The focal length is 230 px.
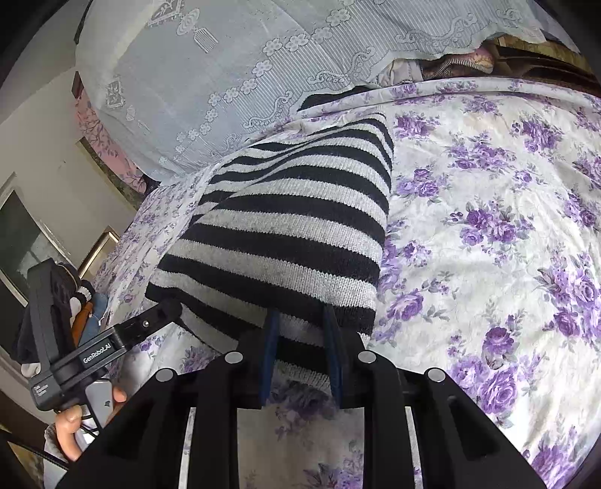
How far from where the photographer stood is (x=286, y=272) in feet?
0.41

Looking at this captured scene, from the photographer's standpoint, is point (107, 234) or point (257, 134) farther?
point (107, 234)

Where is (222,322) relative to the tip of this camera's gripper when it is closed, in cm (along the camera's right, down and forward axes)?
(-5.3, 0.7, 1.2)

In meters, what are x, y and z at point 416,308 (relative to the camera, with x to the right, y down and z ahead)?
(0.060, 0.028, 0.110)

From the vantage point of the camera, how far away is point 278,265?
127 mm

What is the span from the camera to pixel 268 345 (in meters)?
0.09

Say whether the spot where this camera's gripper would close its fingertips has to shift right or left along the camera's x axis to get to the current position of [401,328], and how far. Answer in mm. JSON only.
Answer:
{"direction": "right", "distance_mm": 50}

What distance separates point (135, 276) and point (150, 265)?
47 mm

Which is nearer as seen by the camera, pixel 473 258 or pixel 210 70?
pixel 473 258

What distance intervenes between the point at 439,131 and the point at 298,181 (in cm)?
17.4

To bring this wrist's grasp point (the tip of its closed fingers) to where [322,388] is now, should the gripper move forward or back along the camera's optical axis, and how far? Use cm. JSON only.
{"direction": "back", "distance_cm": 2.8}

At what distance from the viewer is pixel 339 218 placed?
0.13 m

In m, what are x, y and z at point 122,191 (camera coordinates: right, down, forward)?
(-1.314, -0.472, 1.275)

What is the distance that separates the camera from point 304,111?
15.22 inches

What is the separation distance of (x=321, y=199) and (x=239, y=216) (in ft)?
0.19

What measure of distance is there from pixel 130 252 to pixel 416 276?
754 mm

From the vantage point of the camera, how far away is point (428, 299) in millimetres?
110

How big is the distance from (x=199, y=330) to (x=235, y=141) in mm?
614

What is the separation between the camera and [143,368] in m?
0.20

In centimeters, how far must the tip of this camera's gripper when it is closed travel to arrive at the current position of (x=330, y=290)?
2.8

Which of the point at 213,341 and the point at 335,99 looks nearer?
the point at 213,341

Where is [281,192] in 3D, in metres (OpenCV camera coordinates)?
(-0.013, -0.042, 0.150)

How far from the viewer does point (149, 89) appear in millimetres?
484

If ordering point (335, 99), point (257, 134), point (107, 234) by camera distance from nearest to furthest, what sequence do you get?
point (335, 99), point (257, 134), point (107, 234)

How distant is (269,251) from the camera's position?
0.435 ft

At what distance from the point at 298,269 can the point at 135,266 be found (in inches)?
18.79

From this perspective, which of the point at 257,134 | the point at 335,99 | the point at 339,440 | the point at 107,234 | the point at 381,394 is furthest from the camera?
the point at 107,234
